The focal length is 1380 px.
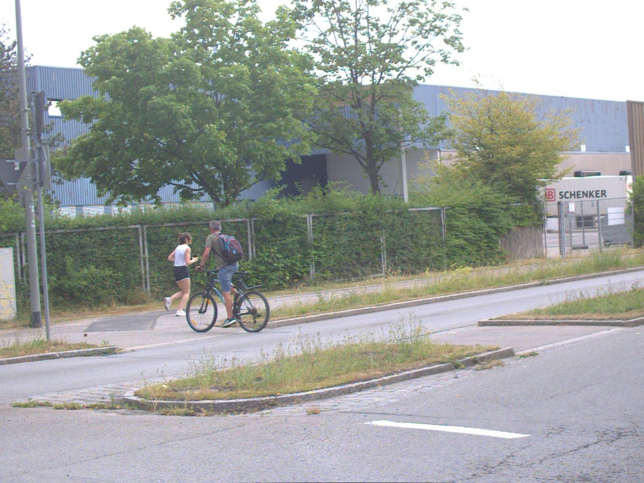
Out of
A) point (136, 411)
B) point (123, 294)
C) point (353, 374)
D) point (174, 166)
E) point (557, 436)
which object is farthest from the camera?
point (174, 166)

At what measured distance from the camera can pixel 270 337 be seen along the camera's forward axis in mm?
20835

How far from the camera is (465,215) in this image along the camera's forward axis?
38.2 m

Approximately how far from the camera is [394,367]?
48.7 ft

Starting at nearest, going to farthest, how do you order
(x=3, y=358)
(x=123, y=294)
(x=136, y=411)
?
(x=136, y=411), (x=3, y=358), (x=123, y=294)

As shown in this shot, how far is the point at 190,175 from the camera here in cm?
3327

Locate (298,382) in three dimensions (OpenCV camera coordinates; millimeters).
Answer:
(-240, 1405, 13775)

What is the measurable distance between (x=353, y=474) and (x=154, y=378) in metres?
7.48

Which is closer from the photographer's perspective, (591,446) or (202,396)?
(591,446)

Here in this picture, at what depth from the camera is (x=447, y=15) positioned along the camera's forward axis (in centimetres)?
3677

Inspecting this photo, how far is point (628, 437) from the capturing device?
32.9 ft

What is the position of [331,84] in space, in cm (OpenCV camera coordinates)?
(23, -380, 3352)

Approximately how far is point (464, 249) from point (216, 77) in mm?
9483

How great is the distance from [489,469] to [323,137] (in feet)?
86.0

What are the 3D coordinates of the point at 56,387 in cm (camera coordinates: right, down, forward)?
(-302, 165, 1571)

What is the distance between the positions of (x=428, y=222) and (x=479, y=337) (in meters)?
18.4

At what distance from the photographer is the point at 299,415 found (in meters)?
12.2

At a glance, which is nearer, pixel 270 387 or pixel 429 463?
pixel 429 463

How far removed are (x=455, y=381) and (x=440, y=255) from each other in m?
23.3

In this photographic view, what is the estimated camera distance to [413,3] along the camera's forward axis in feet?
119

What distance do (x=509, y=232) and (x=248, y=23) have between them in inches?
429

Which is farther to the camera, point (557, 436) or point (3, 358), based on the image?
point (3, 358)

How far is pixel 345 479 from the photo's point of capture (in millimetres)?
8635
